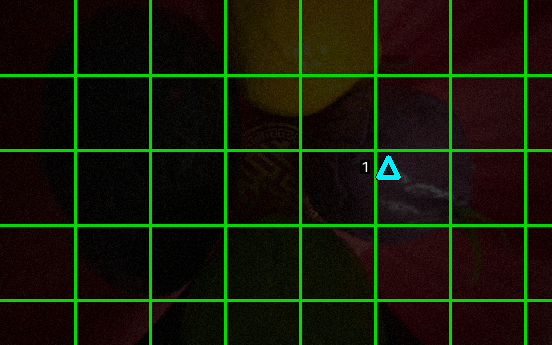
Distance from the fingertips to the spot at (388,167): 7 centimetres.
